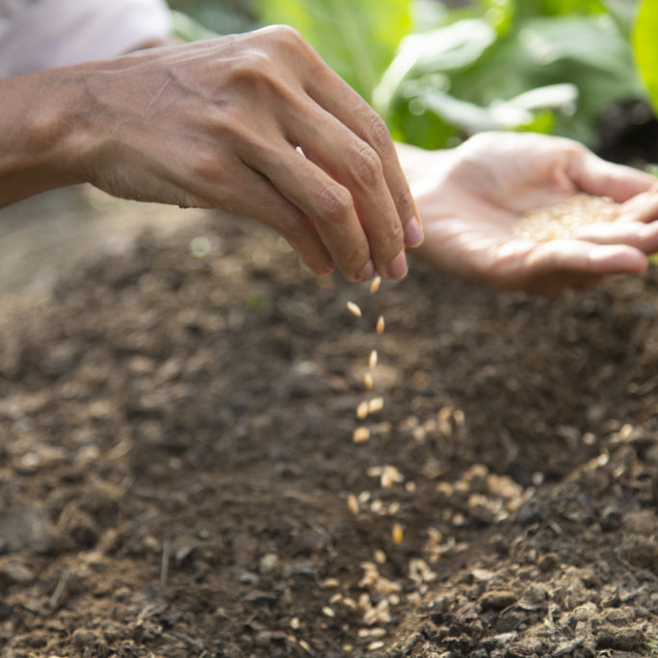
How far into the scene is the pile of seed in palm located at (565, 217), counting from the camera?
Its depth is about 45.9cm.
